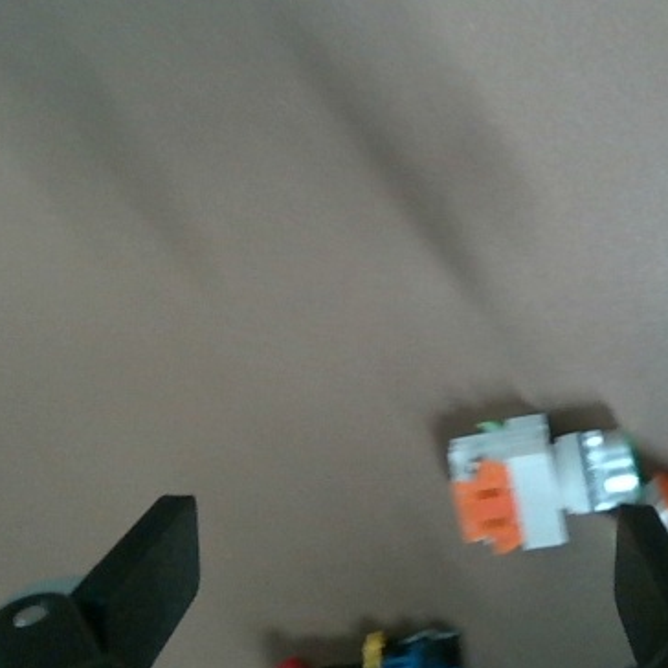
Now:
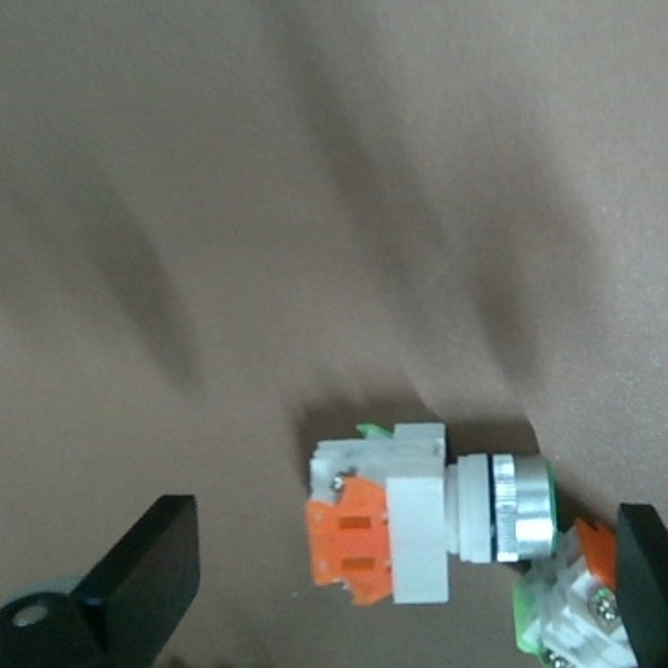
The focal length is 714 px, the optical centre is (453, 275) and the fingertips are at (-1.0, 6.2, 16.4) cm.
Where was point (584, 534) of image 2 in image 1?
[664, 483]
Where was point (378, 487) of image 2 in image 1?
[502, 465]
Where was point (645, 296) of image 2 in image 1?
out of view
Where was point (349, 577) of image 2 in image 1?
[490, 534]
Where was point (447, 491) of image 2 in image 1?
[553, 462]
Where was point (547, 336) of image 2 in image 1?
[610, 338]
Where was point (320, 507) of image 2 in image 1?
[460, 485]
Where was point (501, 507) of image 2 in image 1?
[593, 470]
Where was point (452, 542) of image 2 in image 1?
[561, 500]
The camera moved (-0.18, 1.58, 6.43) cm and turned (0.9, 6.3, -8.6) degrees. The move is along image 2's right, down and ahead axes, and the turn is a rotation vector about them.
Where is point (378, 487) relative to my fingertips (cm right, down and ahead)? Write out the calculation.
Match in image 1: (502, 465)
Lens distortion: small, but the point shifts too little to triangulate reliably
Estimated depth ≈ 17.4 cm
Right of the camera = (x - centre x) * depth / focal length = (378 - 453) * 17.4 / 714 = -1.8 cm
Down from the camera = (y - centre y) * depth / focal length = (487 - 275) * 17.4 / 714 = 5.2 cm
Offset = (right, down, depth) - fingertips = (-1.8, 5.2, 17.4) - (-1.0, 6.2, 16.4) = (-0.8, -1.0, 1.0) cm
If I closed now, would that point be between the fingertips? maybe
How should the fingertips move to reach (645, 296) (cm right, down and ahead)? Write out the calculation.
Match in image 1: out of view, so can't triangulate
Estimated depth ≈ 18.8 cm
Right of the camera = (x - centre x) * depth / focal length = (645 - 453) * 18.8 / 714 = 5.1 cm
Down from the camera = (y - centre y) * depth / focal length = (296 - 275) * 18.8 / 714 = 0.6 cm
Offset = (right, down, depth) - fingertips = (5.1, 0.6, 18.8) - (-1.0, 6.2, 16.4) = (6.1, -5.6, 2.4) cm
If I closed now, would that point be between the fingertips? no
